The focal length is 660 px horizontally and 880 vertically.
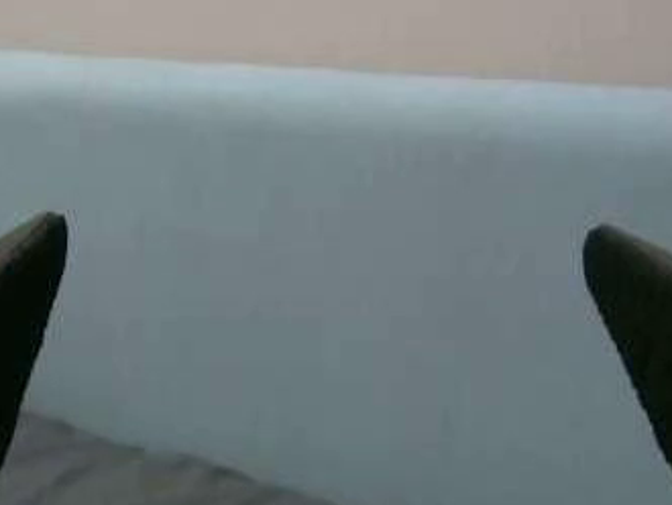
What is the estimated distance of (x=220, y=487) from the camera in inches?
27.53

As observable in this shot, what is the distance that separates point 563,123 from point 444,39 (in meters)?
0.18

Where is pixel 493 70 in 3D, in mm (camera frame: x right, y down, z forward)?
(179, -157, 777)

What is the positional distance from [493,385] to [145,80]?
0.49 metres

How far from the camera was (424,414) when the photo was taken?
0.73m

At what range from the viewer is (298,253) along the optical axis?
748mm

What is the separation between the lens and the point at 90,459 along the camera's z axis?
2.354 ft

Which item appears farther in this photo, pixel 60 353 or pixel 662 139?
pixel 60 353

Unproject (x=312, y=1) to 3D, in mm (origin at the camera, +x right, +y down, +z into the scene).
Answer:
(-31, -234, 817)

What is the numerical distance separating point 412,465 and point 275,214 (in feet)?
0.85

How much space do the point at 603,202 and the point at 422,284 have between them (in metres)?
0.18

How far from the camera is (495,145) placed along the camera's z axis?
0.67 meters

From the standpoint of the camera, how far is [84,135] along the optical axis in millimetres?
818

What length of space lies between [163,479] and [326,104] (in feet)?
1.16

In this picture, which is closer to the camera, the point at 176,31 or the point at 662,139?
the point at 662,139

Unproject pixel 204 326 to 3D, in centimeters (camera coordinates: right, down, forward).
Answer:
(-16.3, 6.8, 79.7)

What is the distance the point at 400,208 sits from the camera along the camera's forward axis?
70.6 centimetres

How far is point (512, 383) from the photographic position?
0.70 meters

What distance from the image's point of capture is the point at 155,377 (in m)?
0.82

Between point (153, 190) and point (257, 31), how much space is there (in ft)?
0.67
